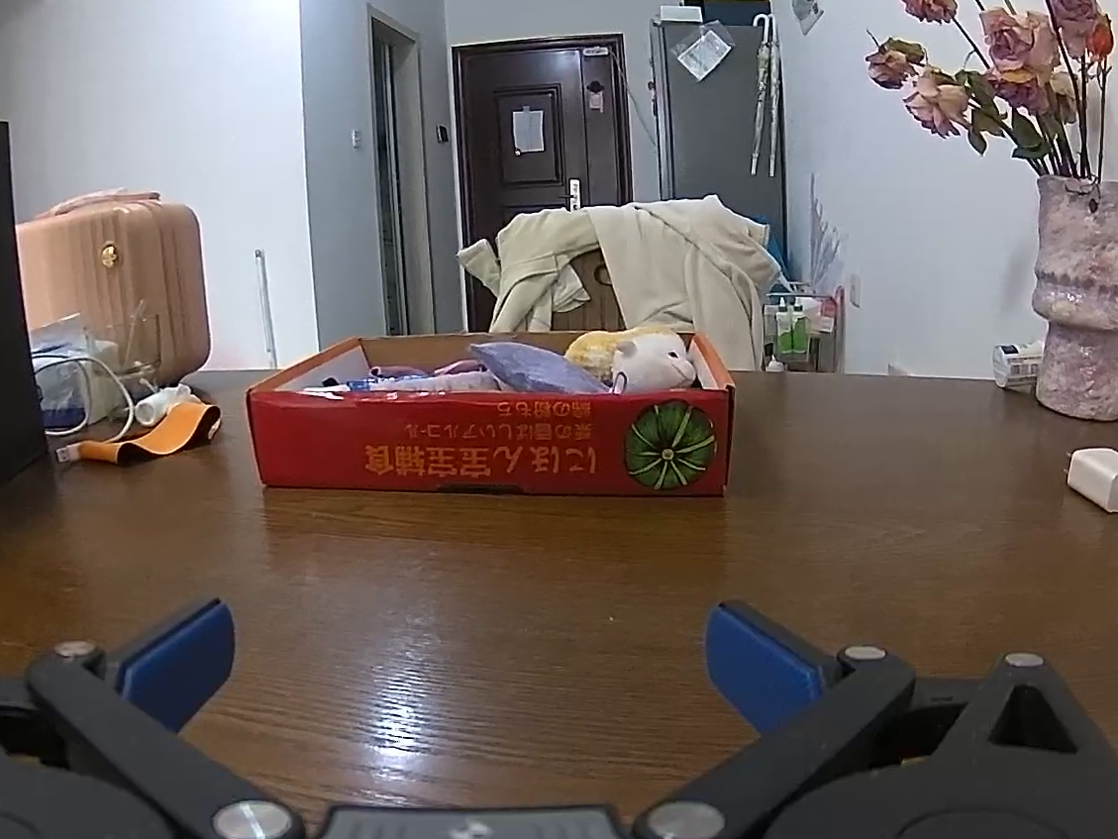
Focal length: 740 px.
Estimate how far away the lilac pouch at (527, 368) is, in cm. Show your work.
Physical span ≈ 9.9 cm
Endpoints: (475, 358), (605, 384)
Span in pixels = √((605 - 475)² + (384 - 358)²) = 133 px
Distance = focal length · physical span / span in pixels = 740 · 9.9 / 133 = 55.1 cm
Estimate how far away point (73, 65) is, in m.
2.96
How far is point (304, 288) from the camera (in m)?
3.05
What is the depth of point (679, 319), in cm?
125.9
